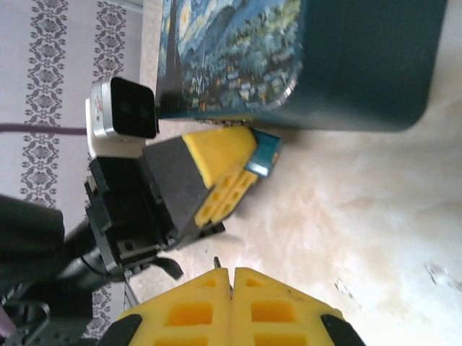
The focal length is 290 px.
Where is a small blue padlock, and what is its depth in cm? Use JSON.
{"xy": [265, 153], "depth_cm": 16.7}
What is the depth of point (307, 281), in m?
0.176
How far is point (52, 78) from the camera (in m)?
0.663
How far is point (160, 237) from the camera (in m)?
0.175
